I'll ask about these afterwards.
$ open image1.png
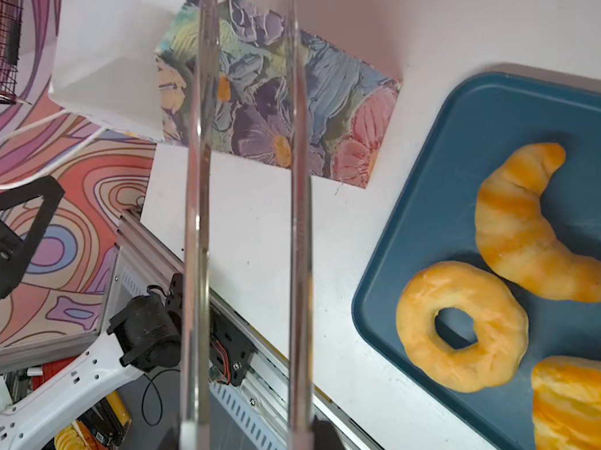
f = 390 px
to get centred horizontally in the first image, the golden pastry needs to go left.
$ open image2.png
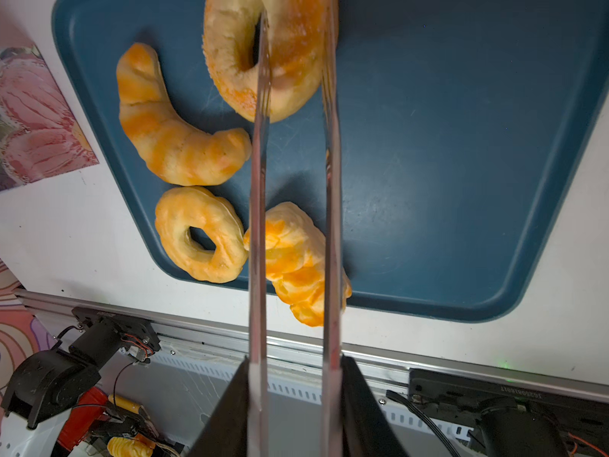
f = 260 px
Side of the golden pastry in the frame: left.
